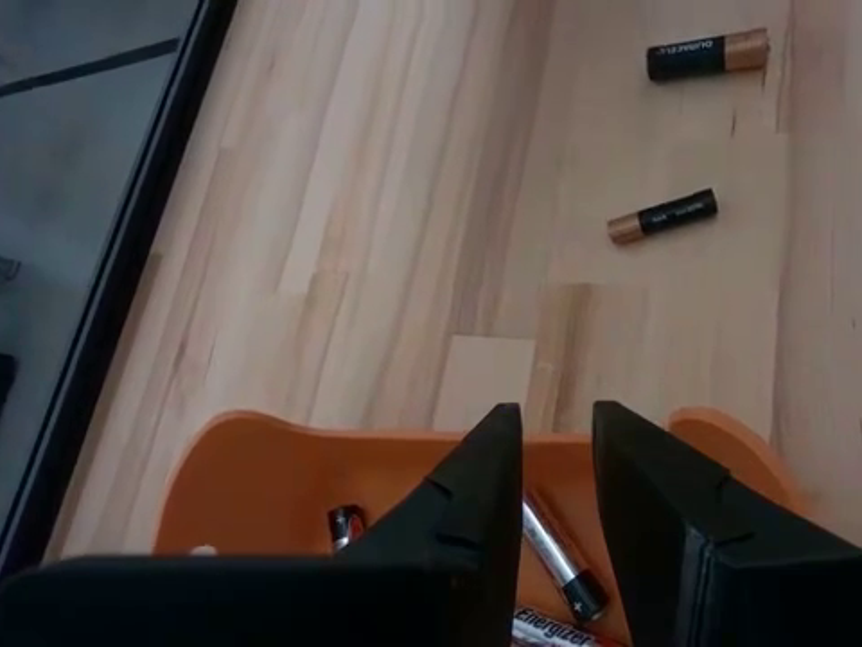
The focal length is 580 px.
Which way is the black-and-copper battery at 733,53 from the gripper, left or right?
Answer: right
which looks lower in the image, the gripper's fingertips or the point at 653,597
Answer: the point at 653,597
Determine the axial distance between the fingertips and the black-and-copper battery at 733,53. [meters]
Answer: 0.165 meters
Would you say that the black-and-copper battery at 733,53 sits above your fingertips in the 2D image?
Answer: yes
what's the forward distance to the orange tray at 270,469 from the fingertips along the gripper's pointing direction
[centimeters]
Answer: 9.3 centimeters
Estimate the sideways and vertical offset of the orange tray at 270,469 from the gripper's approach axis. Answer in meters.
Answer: 0.097 meters to the left, then 0.071 meters down
